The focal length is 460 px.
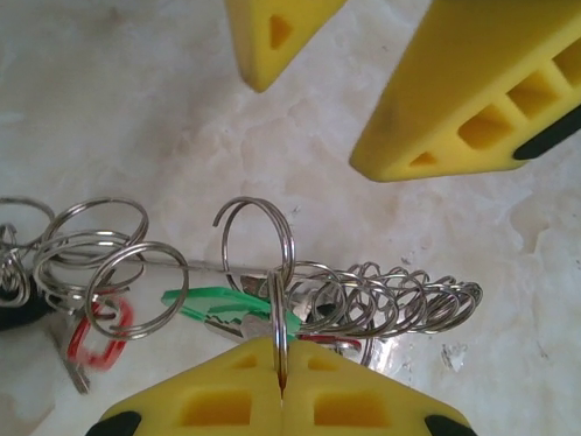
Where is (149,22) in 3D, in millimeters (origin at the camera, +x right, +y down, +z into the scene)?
(-83, -115, 262)

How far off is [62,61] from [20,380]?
15.8 cm

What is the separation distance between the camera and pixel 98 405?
0.620 ft

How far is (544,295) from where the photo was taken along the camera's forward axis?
28.3 centimetres

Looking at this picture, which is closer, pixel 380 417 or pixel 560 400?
pixel 380 417

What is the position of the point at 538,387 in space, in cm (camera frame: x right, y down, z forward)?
(13.7, 9.4, 25.9)

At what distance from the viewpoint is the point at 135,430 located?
0.06 meters

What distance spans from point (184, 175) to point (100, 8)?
0.374ft

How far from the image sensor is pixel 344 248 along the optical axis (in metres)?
0.25

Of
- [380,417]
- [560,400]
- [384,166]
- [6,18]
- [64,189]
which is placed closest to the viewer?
[380,417]

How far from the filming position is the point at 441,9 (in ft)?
0.41

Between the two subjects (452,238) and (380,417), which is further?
(452,238)

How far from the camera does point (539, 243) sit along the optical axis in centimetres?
29.8

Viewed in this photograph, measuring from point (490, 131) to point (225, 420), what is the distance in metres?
0.09

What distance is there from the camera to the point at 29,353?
0.19 meters

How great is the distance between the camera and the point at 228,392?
0.07m

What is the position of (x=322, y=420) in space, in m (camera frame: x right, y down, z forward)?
(0.005, 0.032, 0.074)

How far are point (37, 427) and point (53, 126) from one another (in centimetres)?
13.6

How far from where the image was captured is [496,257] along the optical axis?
282 mm

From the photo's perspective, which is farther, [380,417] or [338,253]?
[338,253]

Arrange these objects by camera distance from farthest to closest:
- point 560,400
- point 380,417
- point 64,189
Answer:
point 560,400 → point 64,189 → point 380,417

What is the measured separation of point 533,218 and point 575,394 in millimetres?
107

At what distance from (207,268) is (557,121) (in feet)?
0.52
